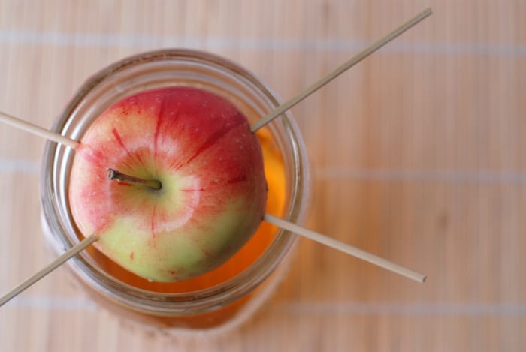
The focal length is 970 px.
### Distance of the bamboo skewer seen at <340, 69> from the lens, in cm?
30.0 centimetres

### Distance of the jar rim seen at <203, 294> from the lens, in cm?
32.0 centimetres

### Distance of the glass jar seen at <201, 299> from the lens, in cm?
31.9 centimetres

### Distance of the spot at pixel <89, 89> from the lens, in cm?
32.6 centimetres

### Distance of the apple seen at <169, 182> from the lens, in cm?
30.1 centimetres

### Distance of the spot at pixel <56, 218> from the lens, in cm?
32.2 centimetres

